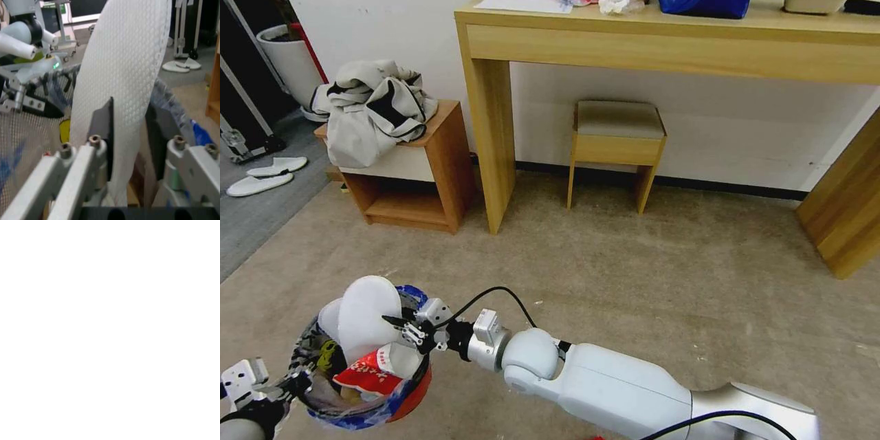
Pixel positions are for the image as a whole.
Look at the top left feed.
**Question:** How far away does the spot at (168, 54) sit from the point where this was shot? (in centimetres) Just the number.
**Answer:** 186.3

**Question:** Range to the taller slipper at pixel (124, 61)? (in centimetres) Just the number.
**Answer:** 12.8

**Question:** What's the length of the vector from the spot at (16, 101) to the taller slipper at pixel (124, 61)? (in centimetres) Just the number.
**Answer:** 15.5

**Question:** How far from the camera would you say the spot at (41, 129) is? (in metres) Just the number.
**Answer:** 0.245

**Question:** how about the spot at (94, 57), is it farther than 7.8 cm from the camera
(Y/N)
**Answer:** Y

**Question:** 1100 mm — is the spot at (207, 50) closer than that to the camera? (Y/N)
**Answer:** N

